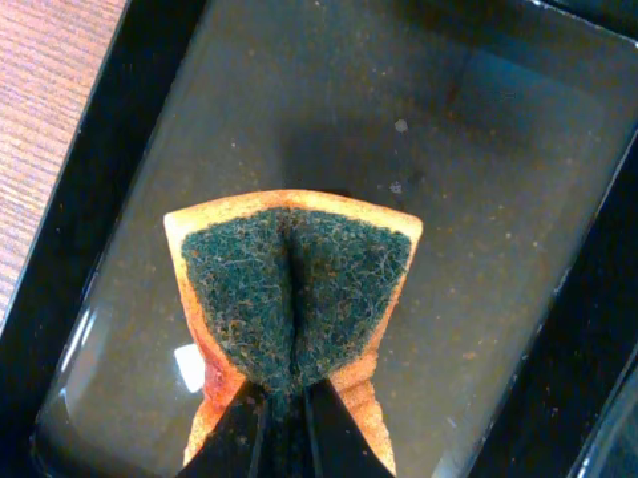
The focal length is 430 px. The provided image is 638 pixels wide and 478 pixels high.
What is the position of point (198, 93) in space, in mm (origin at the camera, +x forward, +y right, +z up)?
(168, -48, 58)

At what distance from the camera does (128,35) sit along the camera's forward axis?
13.8 cm

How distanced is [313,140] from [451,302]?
0.275ft

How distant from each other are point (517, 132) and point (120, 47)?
0.482 feet

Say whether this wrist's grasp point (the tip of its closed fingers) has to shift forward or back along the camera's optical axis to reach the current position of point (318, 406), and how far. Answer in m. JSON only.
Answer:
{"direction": "back", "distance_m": 0.021}

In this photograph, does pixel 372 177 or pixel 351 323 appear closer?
pixel 351 323

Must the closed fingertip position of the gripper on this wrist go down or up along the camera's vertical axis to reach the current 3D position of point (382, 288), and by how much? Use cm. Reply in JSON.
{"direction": "up", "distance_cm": 2.4}

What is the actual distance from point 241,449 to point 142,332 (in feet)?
0.41

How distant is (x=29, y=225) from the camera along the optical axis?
0.17 metres

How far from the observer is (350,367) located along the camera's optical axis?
0.09m

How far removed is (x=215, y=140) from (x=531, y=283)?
13.6 centimetres

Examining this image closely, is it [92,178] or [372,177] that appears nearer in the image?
[92,178]

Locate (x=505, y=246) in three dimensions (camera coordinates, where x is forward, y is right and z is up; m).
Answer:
(0.174, 0.072, -0.003)

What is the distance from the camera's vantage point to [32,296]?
0.14 metres

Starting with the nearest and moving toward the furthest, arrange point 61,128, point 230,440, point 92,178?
point 230,440, point 92,178, point 61,128

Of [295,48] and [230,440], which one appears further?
[295,48]

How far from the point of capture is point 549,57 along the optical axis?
0.17 meters

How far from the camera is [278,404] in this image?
79mm

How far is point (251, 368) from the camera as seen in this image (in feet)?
0.26

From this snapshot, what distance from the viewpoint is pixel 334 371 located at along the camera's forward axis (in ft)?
0.28

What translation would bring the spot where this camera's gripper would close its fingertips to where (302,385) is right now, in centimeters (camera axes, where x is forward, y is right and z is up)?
(-1.4, 0.5, 0.6)

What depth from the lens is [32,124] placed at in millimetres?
168

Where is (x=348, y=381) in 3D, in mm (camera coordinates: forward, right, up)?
(90, 6, -30)

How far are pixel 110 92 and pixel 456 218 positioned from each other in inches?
5.28

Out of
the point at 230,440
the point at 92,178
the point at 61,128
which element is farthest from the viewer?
the point at 61,128

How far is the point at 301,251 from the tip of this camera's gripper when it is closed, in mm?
32

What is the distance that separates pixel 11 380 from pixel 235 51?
0.493 ft
